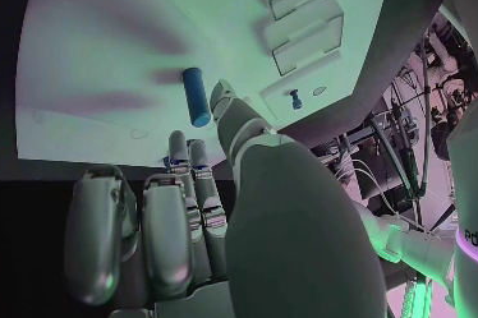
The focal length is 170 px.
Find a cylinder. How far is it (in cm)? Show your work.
Location: (192, 78)
Opposite edges: (190, 68), (202, 125)
Span in pixels = √((202 - 190)² + (125 - 68)²) = 58 px
Actual span ≈ 4.5 cm
Depth = focal length × actual span / span in pixels = 170 × 4.5 / 58 = 13.2 cm
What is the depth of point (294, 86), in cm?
20.8
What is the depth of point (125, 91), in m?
0.125
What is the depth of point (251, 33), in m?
0.125
